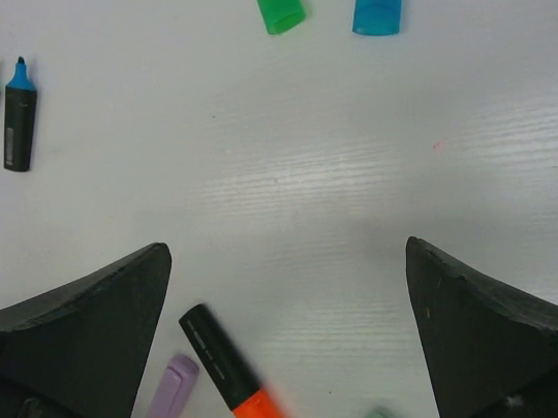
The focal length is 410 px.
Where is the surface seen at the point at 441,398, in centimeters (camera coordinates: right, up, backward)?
(4.5, -5.3, -11.2)

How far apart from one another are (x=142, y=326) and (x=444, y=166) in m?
0.177

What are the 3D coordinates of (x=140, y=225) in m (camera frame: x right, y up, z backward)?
(-0.108, -0.013, -0.324)

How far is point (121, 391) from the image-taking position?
0.369 feet

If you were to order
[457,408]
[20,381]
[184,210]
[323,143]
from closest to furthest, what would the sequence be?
1. [20,381]
2. [457,408]
3. [323,143]
4. [184,210]

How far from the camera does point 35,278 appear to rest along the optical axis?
0.381 m

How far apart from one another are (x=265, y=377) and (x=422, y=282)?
0.190 meters

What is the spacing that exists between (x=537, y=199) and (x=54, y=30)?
0.387 metres

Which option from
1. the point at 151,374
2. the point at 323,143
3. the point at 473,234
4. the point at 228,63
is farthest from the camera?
the point at 151,374

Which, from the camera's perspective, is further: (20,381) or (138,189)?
(138,189)

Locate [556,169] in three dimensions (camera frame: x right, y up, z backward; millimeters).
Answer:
(143, 20, -201)

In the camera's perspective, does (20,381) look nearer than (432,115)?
Yes

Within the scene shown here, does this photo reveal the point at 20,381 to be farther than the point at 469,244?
No

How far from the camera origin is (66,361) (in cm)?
8.7

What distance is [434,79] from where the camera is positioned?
8.80 inches

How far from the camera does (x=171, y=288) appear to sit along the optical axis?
31.4 cm

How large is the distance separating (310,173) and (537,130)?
0.129 meters

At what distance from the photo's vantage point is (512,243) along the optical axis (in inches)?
8.37

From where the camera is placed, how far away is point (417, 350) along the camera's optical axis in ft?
0.780

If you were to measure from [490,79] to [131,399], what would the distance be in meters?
0.220

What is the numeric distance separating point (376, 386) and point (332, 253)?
8.6 cm

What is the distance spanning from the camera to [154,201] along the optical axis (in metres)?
0.315

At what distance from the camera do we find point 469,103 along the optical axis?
0.711 feet
